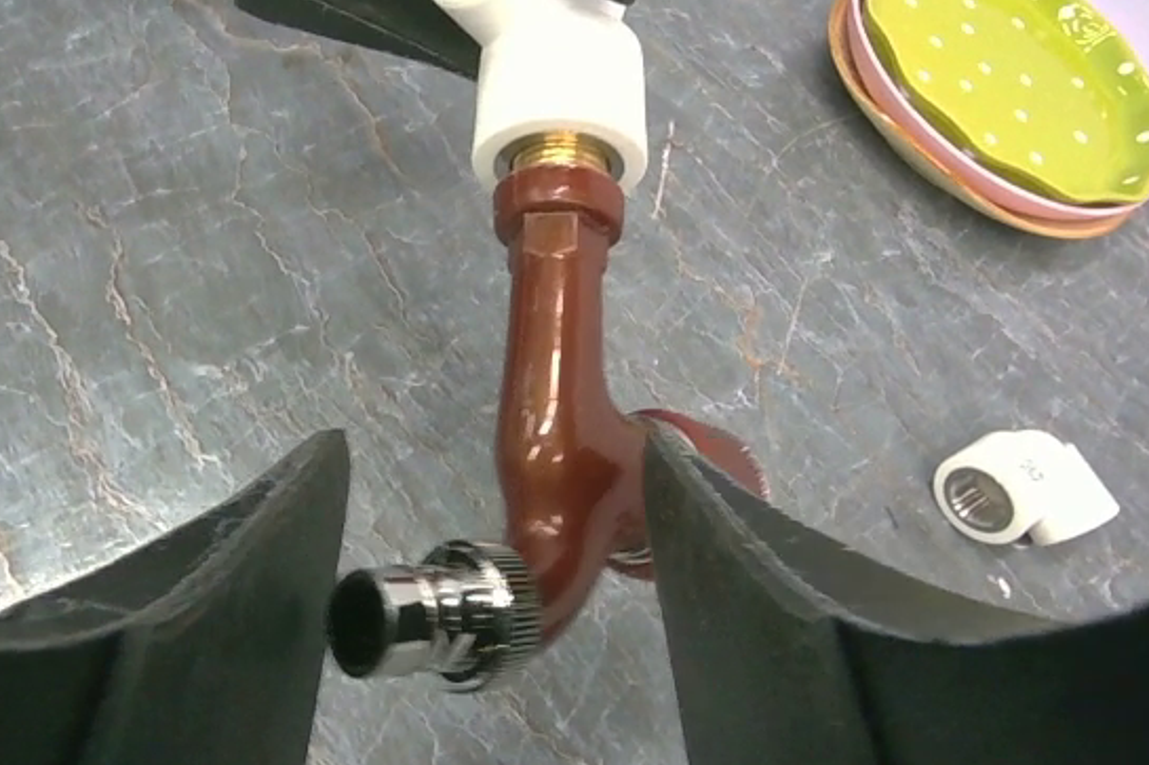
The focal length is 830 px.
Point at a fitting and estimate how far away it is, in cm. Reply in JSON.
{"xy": [549, 81], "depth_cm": 16.2}
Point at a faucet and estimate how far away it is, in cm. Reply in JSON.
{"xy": [559, 369], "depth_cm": 14.6}
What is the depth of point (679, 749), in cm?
26.4
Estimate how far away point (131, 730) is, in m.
0.063
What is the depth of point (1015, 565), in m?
0.337
